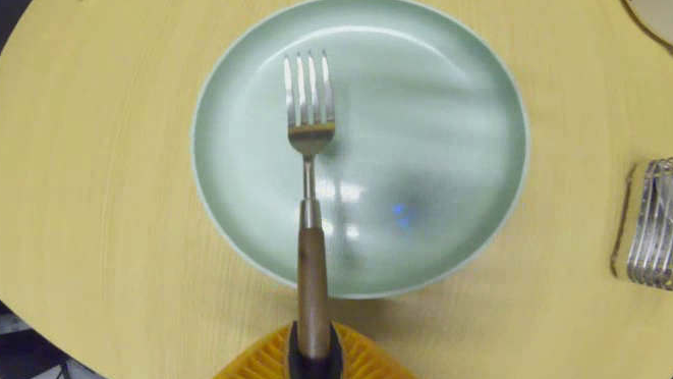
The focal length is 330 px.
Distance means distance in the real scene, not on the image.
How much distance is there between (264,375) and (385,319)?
0.108 m

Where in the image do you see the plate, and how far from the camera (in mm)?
(473, 108), 187 mm

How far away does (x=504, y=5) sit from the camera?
0.201 meters

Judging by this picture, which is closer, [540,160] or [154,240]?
[540,160]

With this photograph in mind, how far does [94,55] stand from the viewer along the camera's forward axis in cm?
24.3

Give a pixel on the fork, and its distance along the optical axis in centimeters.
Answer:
[311, 147], 17.0 centimeters

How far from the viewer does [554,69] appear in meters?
0.192

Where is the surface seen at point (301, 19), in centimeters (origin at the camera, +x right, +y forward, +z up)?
(-2.2, 19.4, 13.2)

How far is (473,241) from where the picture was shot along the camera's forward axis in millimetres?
168

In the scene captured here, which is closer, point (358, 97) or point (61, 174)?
point (358, 97)

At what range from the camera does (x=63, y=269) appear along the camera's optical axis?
0.218 m

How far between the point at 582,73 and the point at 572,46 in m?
0.030

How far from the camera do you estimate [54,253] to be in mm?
221

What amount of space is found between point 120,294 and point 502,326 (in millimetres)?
283

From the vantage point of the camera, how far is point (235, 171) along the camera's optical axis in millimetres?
197

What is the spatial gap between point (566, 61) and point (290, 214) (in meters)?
0.248

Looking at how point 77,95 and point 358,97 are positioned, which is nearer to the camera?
point 358,97

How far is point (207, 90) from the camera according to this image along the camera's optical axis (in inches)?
7.32

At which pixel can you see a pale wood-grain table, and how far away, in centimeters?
[97, 147], 22.6 centimeters

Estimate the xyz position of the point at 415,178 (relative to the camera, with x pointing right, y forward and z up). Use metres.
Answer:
(0.047, 0.190, 0.007)
